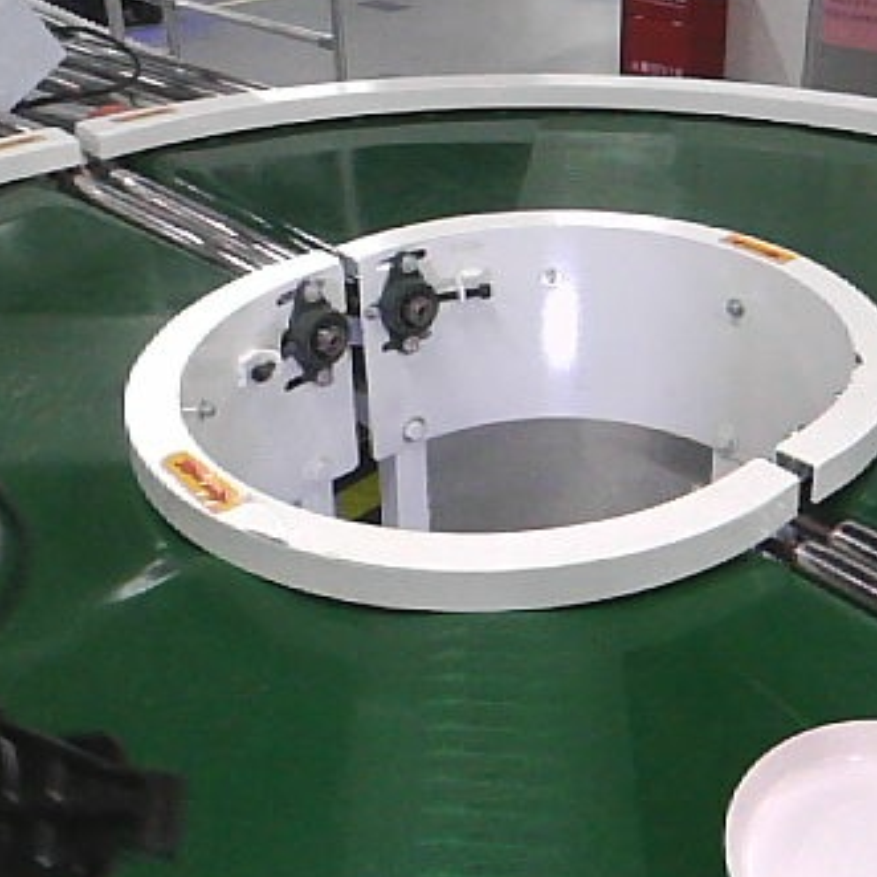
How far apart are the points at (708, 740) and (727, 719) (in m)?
0.018
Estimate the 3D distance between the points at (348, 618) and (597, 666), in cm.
16.4
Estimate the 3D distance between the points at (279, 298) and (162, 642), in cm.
44.3
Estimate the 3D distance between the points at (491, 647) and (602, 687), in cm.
7.5
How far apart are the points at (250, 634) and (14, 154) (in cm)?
97.4
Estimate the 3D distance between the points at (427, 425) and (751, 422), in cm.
33.9
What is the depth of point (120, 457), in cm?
99.0
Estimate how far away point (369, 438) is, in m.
1.340
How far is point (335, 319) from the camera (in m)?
1.226
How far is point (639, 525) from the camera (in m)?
0.844
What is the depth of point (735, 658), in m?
0.793
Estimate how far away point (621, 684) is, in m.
0.770
